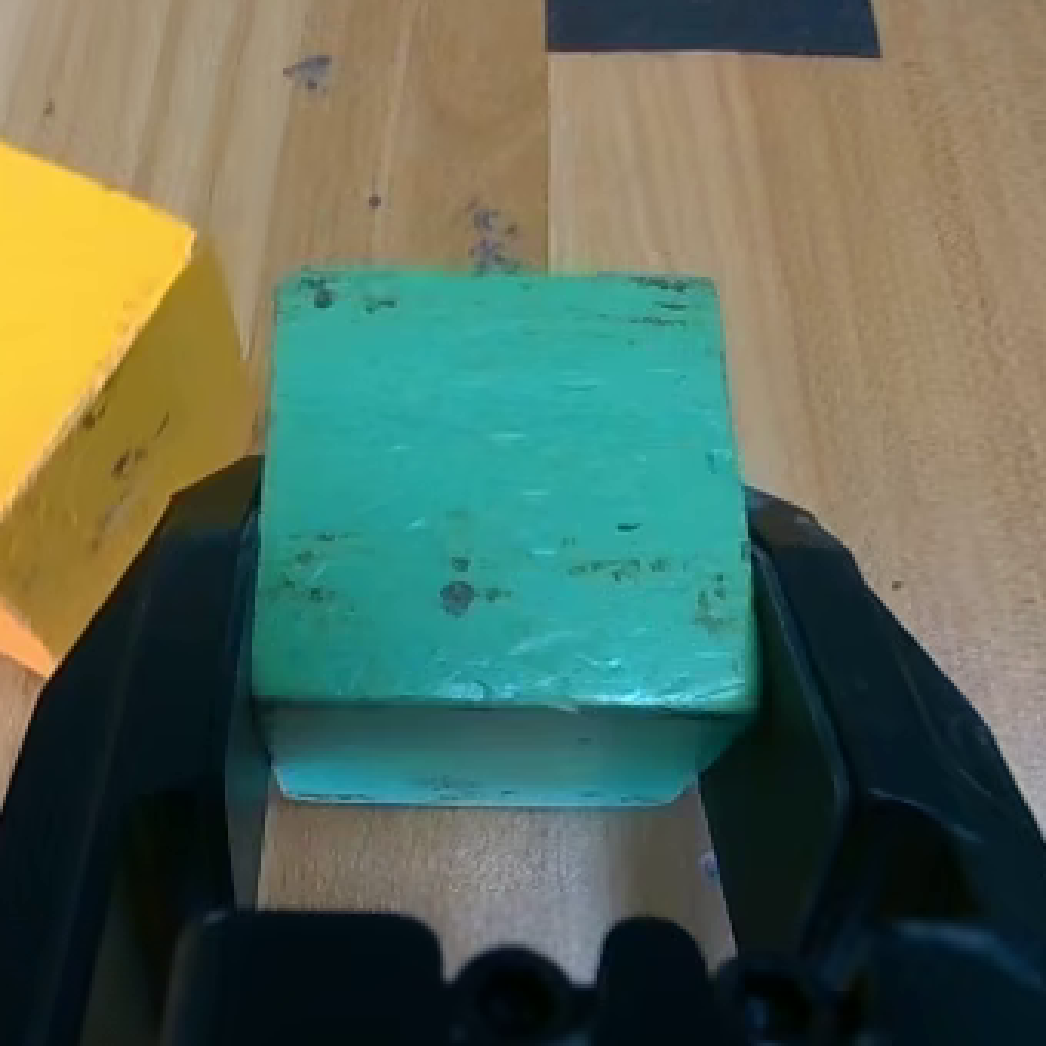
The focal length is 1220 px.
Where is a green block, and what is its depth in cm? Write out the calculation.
Position in the image: (506, 616)
Endpoints: (262, 534), (744, 544)
Size in the image = √((744 - 262)² + (544 - 534)²) = 482 px
Real size ≈ 4.1 cm
Distance from the camera = focal length · real size / size in the image = 1220 · 4.1 / 482 = 10.4 cm
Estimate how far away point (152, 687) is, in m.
0.086
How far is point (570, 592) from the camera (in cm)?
10.1
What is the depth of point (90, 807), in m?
0.077
